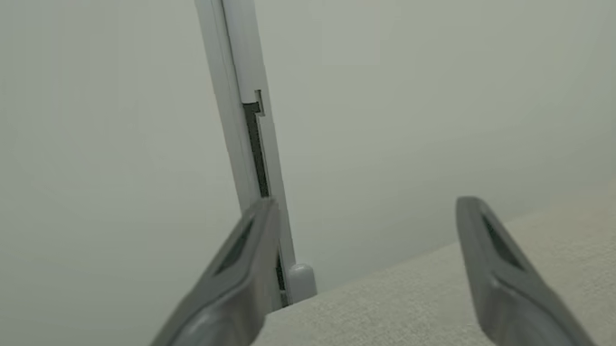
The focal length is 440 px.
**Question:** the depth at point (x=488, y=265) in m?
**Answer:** ~0.080 m

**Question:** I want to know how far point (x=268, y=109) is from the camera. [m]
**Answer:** ~0.598 m

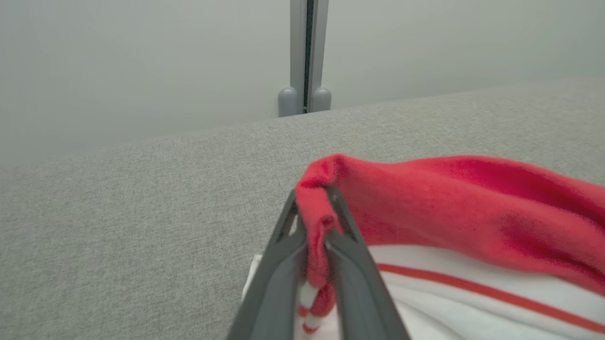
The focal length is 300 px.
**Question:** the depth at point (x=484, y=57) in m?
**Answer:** ~0.663 m

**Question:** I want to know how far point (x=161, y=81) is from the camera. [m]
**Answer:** ~0.535 m

